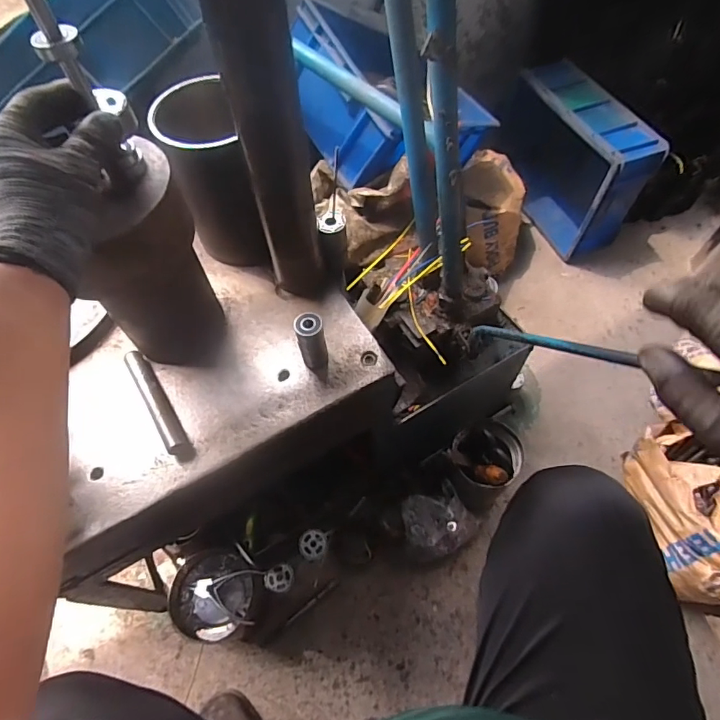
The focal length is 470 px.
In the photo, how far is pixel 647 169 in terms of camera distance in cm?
102.0

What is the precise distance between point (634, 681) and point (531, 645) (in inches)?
3.36

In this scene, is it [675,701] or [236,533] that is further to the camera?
[236,533]

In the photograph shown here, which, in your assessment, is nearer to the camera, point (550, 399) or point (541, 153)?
point (550, 399)

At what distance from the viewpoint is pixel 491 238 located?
108.4 centimetres

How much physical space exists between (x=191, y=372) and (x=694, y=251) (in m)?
1.259

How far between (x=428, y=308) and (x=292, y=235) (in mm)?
252

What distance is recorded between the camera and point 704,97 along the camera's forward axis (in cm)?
119.3

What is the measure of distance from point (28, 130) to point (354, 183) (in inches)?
21.01

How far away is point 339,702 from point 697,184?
54.35 inches

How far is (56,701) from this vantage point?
381mm

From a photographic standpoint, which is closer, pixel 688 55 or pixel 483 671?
pixel 483 671

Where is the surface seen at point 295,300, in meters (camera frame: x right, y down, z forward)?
(-0.084, -0.077, 0.618)

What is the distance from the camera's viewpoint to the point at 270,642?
81.0 centimetres

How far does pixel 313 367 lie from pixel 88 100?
328mm

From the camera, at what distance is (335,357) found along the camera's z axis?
57.5 cm

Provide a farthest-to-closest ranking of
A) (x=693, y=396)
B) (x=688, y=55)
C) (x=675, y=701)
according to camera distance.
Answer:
1. (x=688, y=55)
2. (x=675, y=701)
3. (x=693, y=396)

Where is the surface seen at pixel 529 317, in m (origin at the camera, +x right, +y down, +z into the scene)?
(0.407, -0.102, 1.139)

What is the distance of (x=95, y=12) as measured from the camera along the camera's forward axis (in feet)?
1.813

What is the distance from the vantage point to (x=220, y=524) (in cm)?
86.0

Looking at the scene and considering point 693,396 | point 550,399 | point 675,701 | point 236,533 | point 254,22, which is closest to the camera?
point 693,396

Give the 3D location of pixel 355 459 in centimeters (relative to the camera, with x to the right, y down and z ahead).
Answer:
(-0.8, 18.7, 89.3)

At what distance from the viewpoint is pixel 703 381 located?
262 mm
